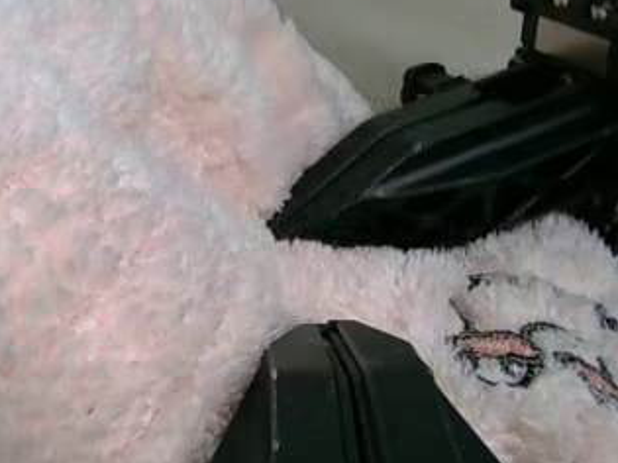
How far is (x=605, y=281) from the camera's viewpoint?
0.445 feet

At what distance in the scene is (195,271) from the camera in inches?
3.19

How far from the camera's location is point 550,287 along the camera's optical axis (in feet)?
0.41

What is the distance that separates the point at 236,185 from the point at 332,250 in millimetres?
18

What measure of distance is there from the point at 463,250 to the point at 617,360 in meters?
0.03

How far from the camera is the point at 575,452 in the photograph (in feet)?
0.31

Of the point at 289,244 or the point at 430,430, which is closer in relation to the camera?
the point at 430,430

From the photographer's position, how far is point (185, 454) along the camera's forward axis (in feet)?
0.23

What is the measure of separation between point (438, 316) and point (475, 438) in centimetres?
4.4

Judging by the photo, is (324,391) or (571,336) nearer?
(324,391)

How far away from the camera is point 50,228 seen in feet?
0.24

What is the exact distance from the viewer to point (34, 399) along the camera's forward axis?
0.07m

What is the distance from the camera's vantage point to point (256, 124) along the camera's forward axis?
127 mm

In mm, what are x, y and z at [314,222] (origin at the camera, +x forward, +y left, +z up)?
(122, -1, 1)

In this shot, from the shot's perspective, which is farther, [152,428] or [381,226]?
[381,226]

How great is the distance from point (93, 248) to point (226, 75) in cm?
5.4

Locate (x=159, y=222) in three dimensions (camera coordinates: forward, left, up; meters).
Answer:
(0.081, 0.016, 0.001)

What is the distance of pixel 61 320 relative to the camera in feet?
0.23

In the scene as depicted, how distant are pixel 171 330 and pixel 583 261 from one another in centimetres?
8.6

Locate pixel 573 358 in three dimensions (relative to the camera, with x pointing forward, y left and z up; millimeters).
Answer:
(113, -38, -18)
